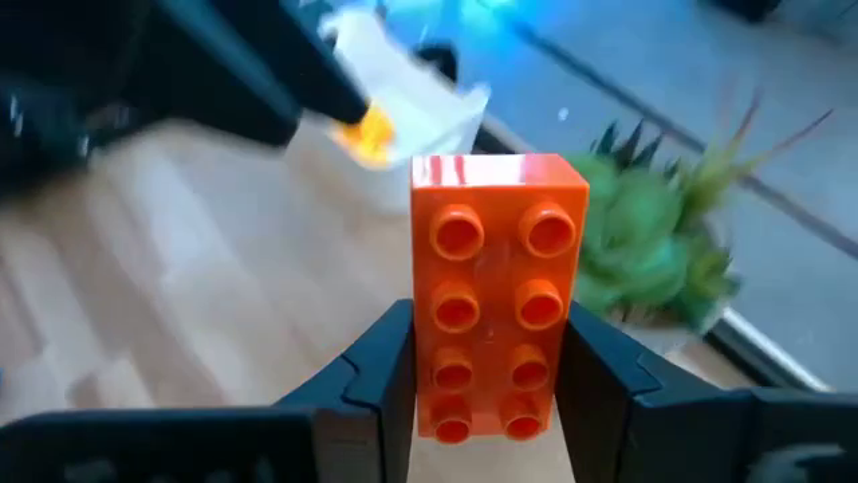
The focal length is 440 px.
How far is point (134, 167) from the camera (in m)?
0.43
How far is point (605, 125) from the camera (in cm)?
179.2
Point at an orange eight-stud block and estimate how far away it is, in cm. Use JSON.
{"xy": [499, 205], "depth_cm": 7.9}
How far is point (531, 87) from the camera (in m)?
1.88
